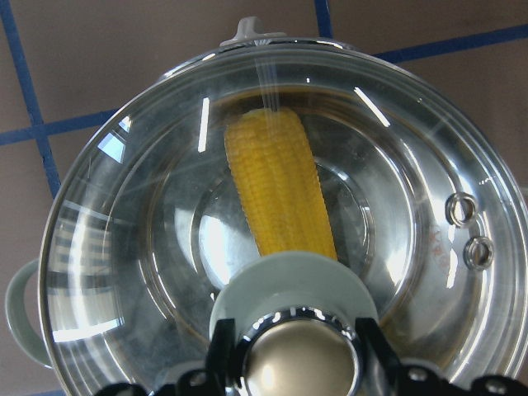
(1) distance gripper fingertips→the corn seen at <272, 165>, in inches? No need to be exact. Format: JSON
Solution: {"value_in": 4}
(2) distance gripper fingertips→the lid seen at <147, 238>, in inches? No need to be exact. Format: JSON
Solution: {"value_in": 5}
